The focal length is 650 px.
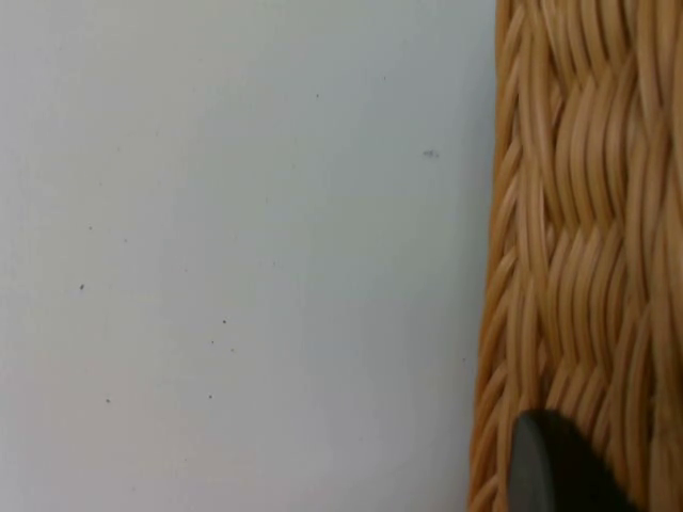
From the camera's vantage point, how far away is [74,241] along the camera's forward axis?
172 mm

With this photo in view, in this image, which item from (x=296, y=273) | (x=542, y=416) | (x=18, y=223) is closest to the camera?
(x=542, y=416)

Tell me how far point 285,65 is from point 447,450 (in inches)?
5.45

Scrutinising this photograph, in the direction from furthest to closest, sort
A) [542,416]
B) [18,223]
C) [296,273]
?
[296,273] → [18,223] → [542,416]

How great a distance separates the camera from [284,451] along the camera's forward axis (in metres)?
0.20

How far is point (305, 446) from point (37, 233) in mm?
98

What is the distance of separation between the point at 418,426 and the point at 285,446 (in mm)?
47

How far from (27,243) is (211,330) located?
0.05 metres

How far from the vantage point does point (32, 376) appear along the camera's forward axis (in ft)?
0.54

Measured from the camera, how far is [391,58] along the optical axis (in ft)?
0.74

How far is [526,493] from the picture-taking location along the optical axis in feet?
0.35

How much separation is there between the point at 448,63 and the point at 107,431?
16.3 cm

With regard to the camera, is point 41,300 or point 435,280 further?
point 435,280

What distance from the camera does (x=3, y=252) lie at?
16.3cm

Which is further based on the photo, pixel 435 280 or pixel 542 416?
pixel 435 280

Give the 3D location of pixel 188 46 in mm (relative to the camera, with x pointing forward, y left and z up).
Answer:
(189, 45, 64)

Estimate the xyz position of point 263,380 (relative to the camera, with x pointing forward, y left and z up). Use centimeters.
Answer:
(19.8, 2.5, -3.4)

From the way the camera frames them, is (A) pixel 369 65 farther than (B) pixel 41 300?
Yes

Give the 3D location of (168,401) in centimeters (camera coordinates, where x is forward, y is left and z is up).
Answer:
(18.3, 4.9, -3.7)

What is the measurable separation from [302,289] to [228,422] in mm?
46

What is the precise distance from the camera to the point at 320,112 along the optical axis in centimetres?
21.1

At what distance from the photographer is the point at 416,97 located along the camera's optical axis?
227 millimetres

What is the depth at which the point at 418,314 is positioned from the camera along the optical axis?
22.1 cm
